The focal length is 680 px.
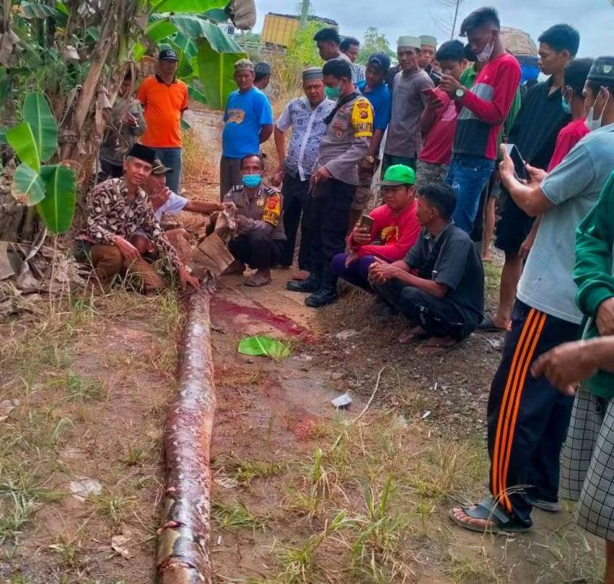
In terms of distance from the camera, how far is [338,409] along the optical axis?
4066mm

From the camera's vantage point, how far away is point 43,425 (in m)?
3.18

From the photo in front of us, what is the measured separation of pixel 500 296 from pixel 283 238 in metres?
2.35

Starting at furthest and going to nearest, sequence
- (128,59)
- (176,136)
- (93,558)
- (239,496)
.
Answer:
(176,136) > (128,59) > (239,496) > (93,558)

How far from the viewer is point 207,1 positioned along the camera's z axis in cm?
529

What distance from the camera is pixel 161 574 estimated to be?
238 centimetres

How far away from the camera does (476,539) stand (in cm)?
284

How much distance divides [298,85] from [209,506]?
40.0 ft

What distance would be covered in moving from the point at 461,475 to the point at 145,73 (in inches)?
241

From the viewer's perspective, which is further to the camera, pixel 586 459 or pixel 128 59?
pixel 128 59

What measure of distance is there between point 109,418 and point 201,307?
1806 millimetres

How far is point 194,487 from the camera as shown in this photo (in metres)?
2.83

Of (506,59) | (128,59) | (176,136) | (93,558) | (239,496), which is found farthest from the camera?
(176,136)

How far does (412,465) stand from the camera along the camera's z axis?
3348 millimetres

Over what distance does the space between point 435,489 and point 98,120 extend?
145 inches

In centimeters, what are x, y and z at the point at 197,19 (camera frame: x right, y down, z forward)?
(-93, -232, 580)

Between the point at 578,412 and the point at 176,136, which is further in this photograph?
the point at 176,136

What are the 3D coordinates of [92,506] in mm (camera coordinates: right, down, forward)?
(-861, 861, 2732)

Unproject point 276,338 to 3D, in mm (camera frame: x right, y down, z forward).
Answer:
(-229, 347, 5043)

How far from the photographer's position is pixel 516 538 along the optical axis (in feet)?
9.40

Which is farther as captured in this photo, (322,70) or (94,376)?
(322,70)

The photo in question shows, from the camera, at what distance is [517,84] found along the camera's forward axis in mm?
4555

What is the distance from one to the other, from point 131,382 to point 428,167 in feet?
9.57
